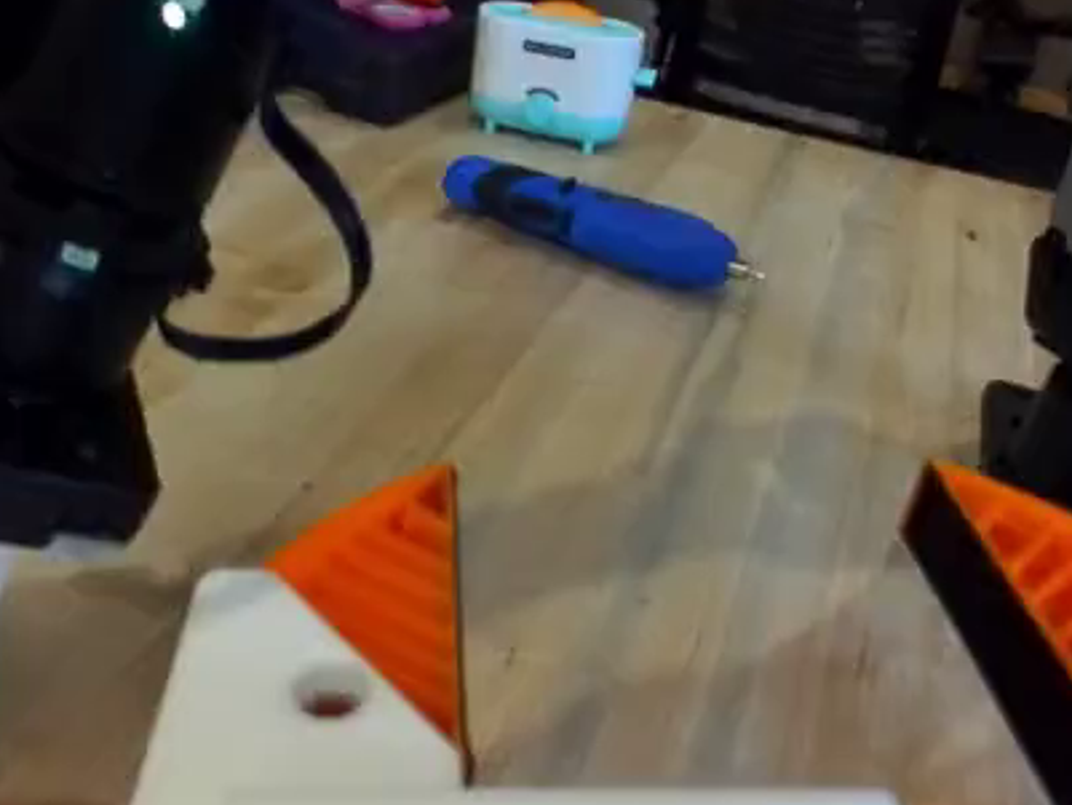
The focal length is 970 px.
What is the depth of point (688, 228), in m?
0.603
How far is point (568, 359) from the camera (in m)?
0.543
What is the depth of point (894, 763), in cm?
34.7
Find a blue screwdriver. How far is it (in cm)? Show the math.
Position in the image: (656, 242)
Endpoints: (446, 173), (756, 276)
Span in pixels = √((756 - 446)² + (276 - 173)²) = 327 px
Real span ≈ 21.9 cm
Depth = focal length · real span / span in pixels = 970 · 21.9 / 327 = 65.0 cm
